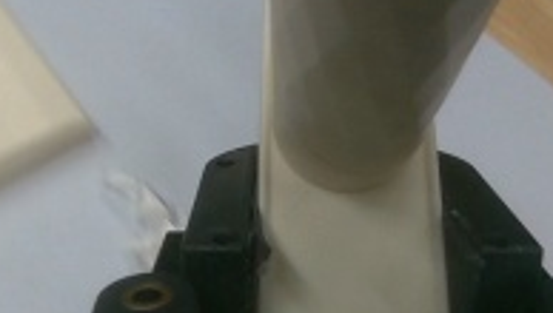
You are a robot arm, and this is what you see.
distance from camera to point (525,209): 26.1 cm
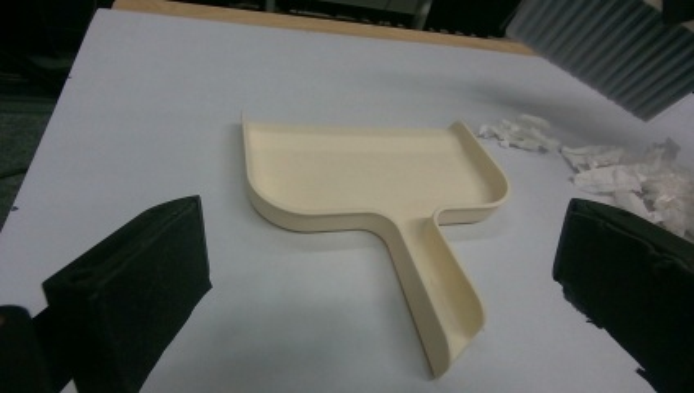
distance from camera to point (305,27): 44.8 cm
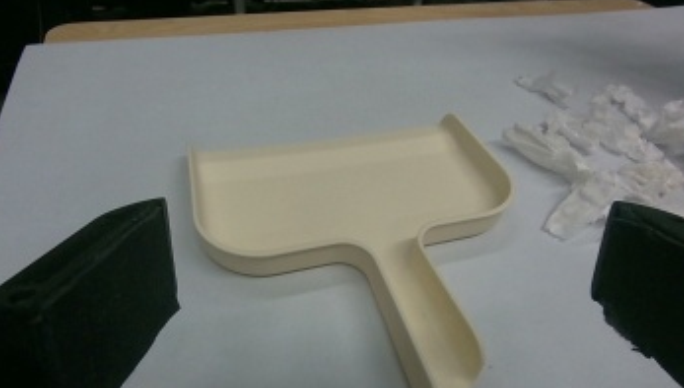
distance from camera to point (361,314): 19.2 cm
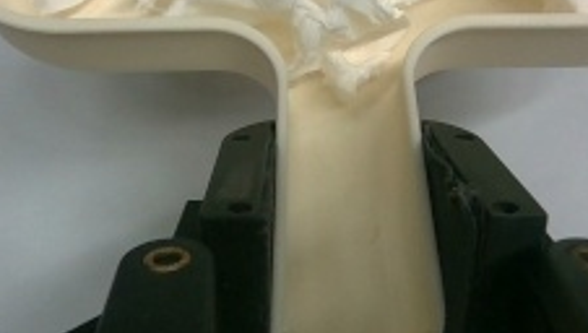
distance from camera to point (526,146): 19.4 cm
